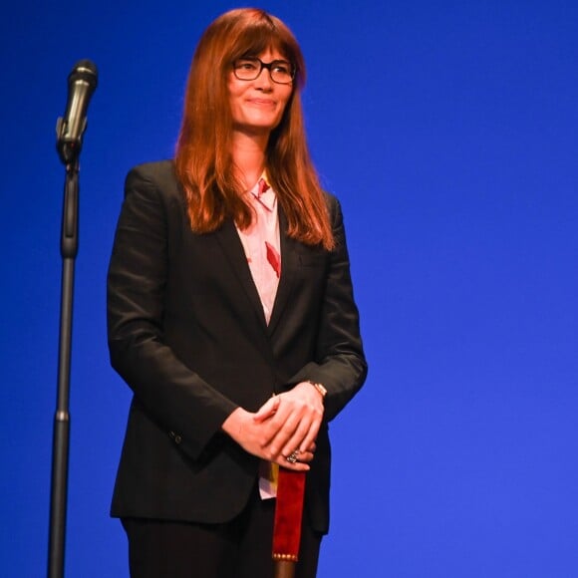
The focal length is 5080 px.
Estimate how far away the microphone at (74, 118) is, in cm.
926.9
